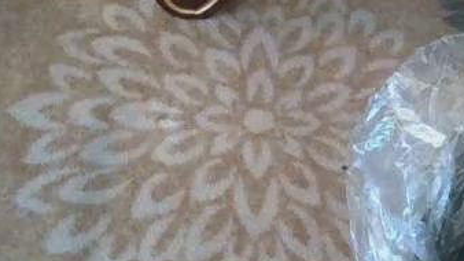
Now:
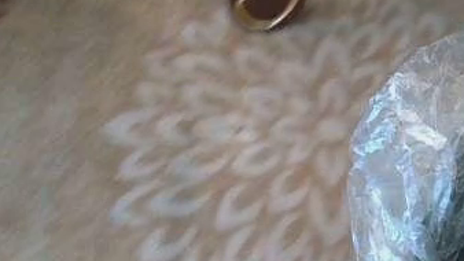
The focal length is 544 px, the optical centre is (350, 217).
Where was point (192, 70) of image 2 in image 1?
[112, 54]
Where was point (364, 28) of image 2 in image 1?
[295, 21]
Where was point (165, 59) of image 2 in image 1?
[82, 41]
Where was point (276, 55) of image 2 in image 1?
[203, 43]
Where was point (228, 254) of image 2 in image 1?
[145, 246]
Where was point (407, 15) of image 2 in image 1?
[339, 12]
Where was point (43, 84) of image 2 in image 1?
out of view
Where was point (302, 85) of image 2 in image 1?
[230, 75]
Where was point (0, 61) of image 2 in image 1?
out of view
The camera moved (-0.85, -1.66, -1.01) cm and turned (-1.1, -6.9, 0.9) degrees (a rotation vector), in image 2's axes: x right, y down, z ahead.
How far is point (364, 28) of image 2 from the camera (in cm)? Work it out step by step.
Match in image 1: (295, 21)
Lens distortion: small
Corrected for the turn = (295, 21) rotated by (1.1, 6.9, -0.9) degrees = (357, 11)
Parallax in y = 11 - 28 = -17 px
Pixels from centre = 11 - 217 = -206 px
Depth = (focal length × move down - pixels from centre × move ahead) / parallax = (544 × (-1.66) - (-206) × (-1.01)) / (-17) = (-903.04 - 208.06) / (-17) = -1111.1 / (-17) = 65.4 cm
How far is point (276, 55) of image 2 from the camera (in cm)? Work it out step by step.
Match in image 1: (203, 43)
Lens distortion: small
Corrected for the turn = (203, 43) rotated by (1.1, 6.9, -0.9) degrees = (268, 38)
Parallax in y = 38 - 55 = -17 px
Pixels from centre = 38 - 217 = -179 px
Depth = (focal length × move down - pixels from centre × move ahead) / parallax = (544 × (-1.66) - (-179) × (-1.01)) / (-17) = (-903.04 - 180.79) / (-17) = -1083.83 / (-17) = 63.8 cm
